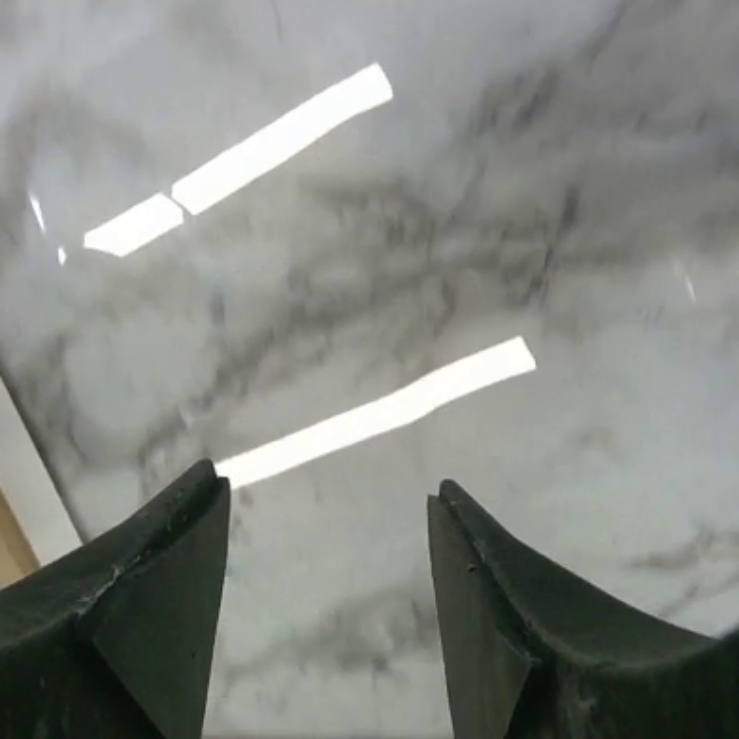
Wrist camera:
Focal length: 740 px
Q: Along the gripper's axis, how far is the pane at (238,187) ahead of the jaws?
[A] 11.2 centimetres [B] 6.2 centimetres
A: [A] 11.2 centimetres
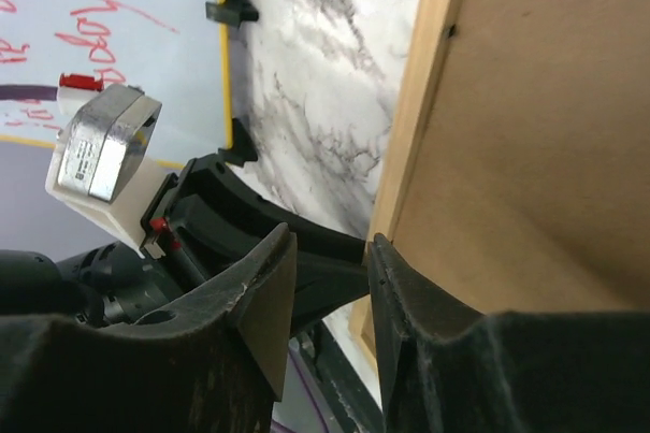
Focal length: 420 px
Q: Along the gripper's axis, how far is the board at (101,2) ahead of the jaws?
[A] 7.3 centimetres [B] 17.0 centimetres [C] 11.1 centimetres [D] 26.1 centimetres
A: [D] 26.1 centimetres
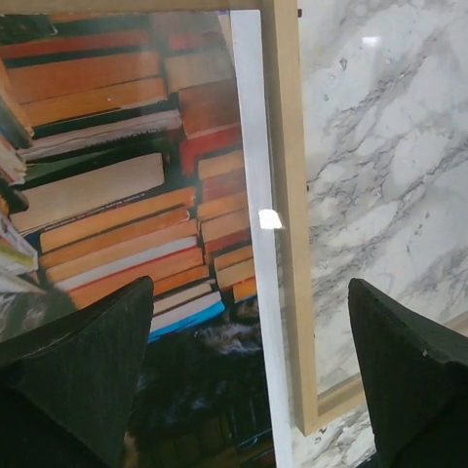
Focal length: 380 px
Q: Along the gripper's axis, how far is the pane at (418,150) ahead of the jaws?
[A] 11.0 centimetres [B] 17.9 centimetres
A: [B] 17.9 centimetres
